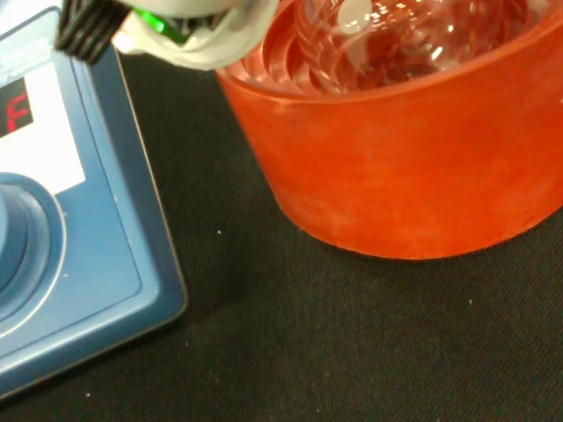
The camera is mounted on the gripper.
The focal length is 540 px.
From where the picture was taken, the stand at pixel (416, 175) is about 11.1 centimeters away.
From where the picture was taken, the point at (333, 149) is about 11.1 centimeters away.
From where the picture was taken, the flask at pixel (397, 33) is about 13.3 centimeters away.
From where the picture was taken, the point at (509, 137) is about 10.7 centimeters away.
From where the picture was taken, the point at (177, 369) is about 13.3 centimeters away.
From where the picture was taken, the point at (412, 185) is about 11.3 centimeters away.
